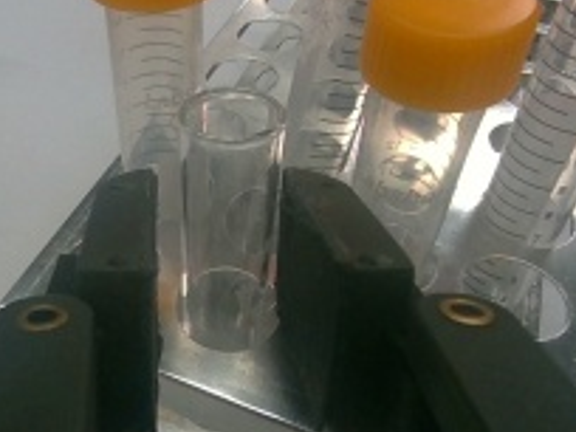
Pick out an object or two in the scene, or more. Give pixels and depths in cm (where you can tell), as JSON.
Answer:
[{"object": "metal rack", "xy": [552, 314], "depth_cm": 11.9}, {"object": "uncapped glass tube", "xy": [232, 207]}]

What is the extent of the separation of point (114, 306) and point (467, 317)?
4.1cm

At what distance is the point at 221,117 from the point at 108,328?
3.1 cm

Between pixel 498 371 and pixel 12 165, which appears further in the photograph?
pixel 12 165

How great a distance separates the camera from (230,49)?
6.74 inches

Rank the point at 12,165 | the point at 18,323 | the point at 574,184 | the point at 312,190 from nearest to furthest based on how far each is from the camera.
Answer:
the point at 18,323
the point at 312,190
the point at 574,184
the point at 12,165

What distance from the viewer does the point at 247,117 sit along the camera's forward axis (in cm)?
8.2

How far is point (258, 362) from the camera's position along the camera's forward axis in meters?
0.10

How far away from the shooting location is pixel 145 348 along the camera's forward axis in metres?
0.07

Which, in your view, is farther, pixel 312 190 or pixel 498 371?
pixel 312 190

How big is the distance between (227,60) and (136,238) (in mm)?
99

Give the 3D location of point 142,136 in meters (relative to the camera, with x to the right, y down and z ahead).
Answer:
(-0.024, -0.013, 0.101)

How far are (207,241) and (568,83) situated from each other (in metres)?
0.07

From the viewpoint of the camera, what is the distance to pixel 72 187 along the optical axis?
22.7cm

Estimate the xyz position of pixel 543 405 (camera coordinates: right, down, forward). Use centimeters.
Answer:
(2.3, 1.8, 6.2)

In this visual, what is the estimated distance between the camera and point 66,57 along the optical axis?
0.29 m

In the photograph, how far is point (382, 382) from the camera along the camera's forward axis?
0.267 ft

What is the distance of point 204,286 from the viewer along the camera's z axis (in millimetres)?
89
